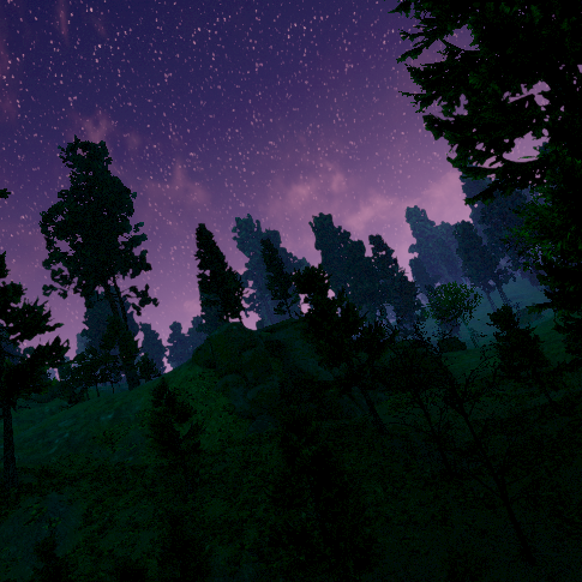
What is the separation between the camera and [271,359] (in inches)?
1615

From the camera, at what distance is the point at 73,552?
1833cm

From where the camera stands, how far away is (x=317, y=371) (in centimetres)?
3635

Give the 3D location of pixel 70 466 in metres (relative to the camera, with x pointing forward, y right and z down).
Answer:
(30.96, -17.50, 13.77)

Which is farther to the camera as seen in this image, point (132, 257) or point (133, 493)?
point (132, 257)

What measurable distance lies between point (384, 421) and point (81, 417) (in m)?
29.5

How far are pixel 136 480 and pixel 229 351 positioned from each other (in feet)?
49.9

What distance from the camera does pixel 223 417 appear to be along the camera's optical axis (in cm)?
3394

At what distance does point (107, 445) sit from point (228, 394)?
35.0 ft

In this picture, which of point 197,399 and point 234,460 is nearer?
point 234,460

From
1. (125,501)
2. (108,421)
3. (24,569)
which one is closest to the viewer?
(24,569)

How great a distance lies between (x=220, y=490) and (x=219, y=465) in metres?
2.86

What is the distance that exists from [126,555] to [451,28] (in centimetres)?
2417

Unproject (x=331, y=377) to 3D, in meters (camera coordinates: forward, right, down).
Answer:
(35.95, 3.66, 7.84)

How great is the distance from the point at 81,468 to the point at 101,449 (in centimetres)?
219

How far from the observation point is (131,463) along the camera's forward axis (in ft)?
101

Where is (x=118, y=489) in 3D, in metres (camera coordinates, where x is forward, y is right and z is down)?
(23.30, -10.25, 11.63)

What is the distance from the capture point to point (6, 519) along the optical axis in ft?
65.8

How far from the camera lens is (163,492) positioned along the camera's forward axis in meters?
22.3

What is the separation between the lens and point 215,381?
37.4m

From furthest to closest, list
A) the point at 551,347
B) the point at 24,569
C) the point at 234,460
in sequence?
the point at 551,347 > the point at 234,460 > the point at 24,569

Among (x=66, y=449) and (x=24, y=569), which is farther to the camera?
(x=66, y=449)

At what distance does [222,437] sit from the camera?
3227cm
